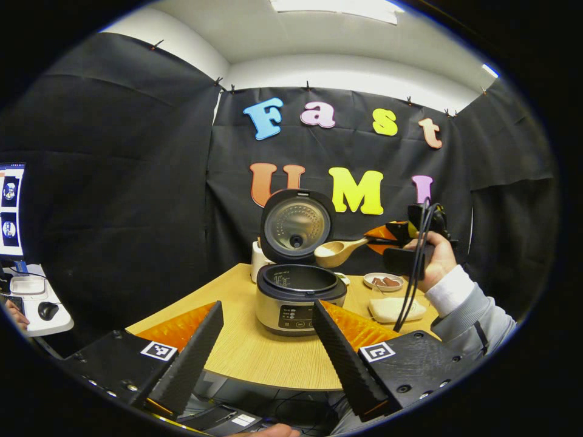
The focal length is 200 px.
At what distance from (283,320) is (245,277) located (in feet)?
1.435

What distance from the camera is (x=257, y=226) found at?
3.385ft

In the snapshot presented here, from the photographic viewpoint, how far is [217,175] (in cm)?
103.1

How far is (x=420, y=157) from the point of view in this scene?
0.979 metres

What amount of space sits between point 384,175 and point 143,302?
4.893ft

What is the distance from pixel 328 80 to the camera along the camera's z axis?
41.17 inches

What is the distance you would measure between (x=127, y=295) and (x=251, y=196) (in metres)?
0.867

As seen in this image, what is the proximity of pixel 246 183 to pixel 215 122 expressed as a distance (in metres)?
0.536

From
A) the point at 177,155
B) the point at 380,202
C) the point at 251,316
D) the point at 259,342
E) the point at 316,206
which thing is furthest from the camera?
the point at 380,202

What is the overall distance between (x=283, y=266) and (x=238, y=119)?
105.8cm

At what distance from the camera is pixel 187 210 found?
2.990ft

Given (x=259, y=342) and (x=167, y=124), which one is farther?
(x=167, y=124)

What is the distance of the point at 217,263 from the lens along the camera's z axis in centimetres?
104.8

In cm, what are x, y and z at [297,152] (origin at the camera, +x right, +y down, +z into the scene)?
(4.2, -42.7, 105.1)

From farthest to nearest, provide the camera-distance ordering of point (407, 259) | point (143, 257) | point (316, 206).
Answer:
1. point (143, 257)
2. point (316, 206)
3. point (407, 259)

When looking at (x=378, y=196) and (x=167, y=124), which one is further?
(x=378, y=196)

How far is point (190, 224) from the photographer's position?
3.074 feet

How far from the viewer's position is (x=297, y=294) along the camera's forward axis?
14.88 inches

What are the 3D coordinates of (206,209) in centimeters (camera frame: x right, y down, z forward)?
(-48.6, -5.9, 103.1)

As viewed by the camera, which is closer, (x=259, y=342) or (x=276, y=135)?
(x=259, y=342)

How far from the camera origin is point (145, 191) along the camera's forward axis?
2.174 feet

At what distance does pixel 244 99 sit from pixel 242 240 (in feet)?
3.449

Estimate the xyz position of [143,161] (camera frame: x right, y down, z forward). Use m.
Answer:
(-0.632, -0.289, 0.624)
